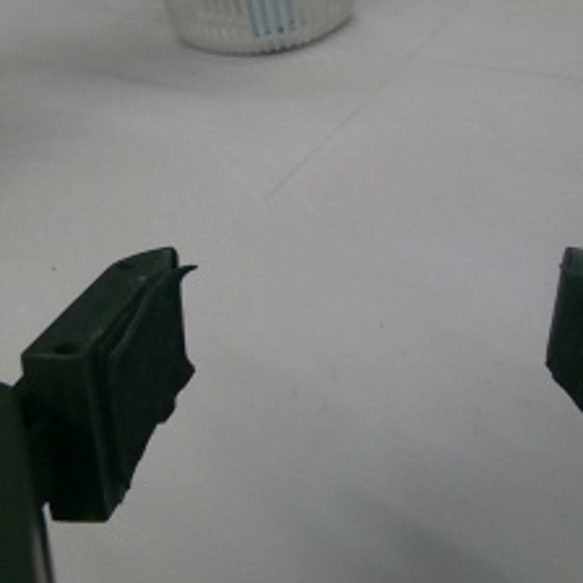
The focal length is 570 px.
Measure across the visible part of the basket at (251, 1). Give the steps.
Physical span ~ 11.6 cm
Opposite edges: (165, 6), (352, 6)
Span in pixels = 352 - 165 = 187 px
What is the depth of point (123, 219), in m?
0.24
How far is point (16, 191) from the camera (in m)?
0.27
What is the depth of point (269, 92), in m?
0.31
